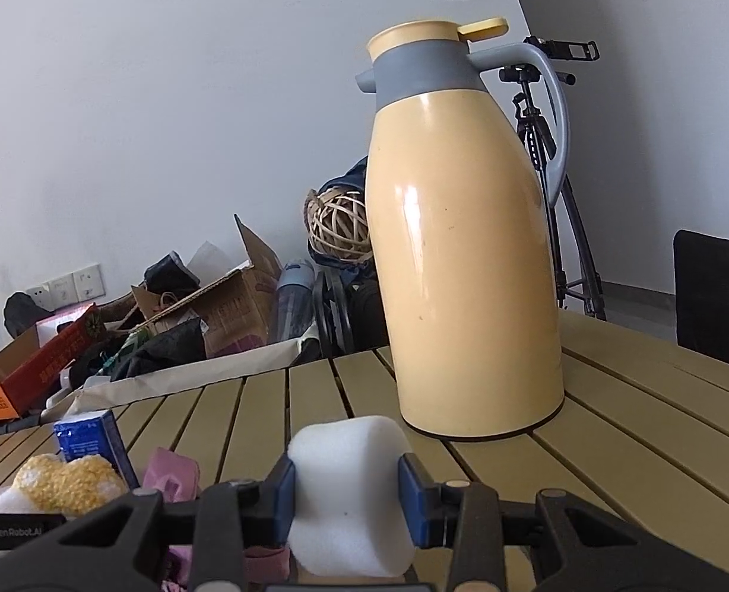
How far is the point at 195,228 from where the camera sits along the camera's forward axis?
1.084 m

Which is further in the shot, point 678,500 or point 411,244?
point 411,244

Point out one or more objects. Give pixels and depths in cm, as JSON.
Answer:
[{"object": "tall yellow thermos", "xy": [467, 263], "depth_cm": 28.3}, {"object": "white foam block", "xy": [348, 465], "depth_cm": 11.3}, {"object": "toy", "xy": [63, 483], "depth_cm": 22.4}]

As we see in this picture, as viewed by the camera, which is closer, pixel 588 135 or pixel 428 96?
pixel 428 96

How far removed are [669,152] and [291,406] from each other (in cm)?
219.1

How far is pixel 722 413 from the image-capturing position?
24.1cm

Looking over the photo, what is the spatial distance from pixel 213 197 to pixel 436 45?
0.917 m

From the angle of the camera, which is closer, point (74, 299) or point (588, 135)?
point (74, 299)

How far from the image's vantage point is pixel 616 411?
293mm

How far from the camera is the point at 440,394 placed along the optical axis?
12.08 inches

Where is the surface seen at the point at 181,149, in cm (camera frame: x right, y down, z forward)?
(-47.3, -40.2, 105.4)

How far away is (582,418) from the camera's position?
0.296 meters

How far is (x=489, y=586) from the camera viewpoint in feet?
0.176

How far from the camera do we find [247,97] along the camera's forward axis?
1.072m

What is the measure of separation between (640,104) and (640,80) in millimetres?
130

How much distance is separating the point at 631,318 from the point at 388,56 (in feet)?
6.901

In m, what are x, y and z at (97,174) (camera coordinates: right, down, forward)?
(-0.715, -0.357, 1.013)

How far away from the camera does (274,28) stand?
106.0 centimetres
